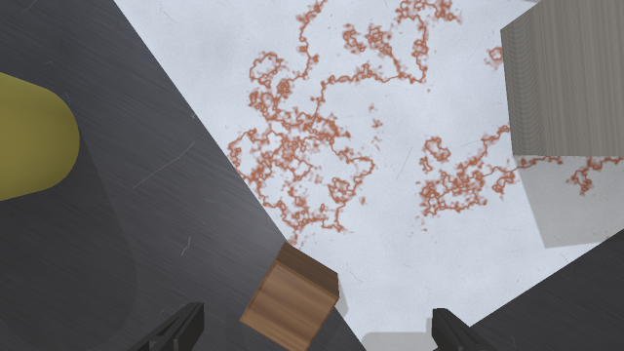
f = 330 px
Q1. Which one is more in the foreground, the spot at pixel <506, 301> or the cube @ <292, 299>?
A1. the cube @ <292, 299>

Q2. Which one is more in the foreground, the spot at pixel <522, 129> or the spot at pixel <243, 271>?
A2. the spot at pixel <522, 129>

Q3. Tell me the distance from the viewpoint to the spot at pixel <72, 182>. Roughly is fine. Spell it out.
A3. one hundred seventy millimetres

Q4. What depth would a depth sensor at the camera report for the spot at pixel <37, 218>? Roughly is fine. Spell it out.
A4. one hundred seventy-three millimetres

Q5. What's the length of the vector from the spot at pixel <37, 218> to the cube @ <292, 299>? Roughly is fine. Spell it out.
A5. one hundred forty-three millimetres

